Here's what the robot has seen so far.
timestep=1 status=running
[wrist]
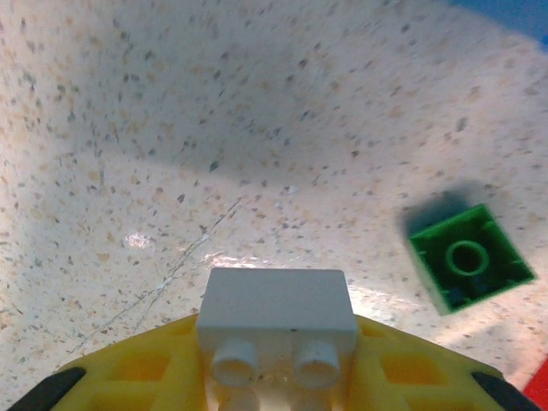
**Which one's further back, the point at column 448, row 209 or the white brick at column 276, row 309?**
point at column 448, row 209

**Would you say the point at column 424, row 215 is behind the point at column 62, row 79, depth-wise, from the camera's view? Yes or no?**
Yes.

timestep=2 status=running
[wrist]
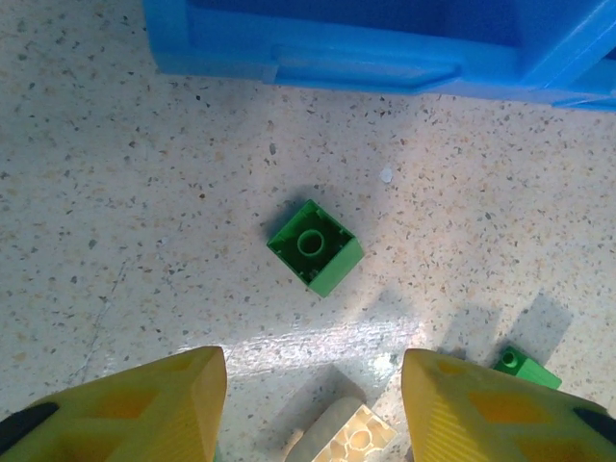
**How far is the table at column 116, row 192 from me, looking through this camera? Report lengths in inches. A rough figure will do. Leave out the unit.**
7

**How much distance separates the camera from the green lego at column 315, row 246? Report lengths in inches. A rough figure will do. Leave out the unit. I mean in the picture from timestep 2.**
7

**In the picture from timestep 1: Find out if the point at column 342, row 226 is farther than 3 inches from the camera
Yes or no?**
Yes.

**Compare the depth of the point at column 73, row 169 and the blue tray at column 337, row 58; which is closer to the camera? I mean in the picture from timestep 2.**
blue tray at column 337, row 58

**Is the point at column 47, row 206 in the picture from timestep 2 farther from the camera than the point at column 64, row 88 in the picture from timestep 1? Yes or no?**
Yes.

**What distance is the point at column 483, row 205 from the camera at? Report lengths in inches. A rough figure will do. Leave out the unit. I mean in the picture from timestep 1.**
5

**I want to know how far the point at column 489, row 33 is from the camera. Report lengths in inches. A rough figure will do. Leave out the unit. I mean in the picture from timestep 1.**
5

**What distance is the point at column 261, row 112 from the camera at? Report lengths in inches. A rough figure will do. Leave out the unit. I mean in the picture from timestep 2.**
7

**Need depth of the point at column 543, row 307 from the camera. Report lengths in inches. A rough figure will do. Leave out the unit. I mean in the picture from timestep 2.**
10

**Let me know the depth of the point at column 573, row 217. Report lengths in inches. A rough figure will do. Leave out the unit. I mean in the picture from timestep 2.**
10

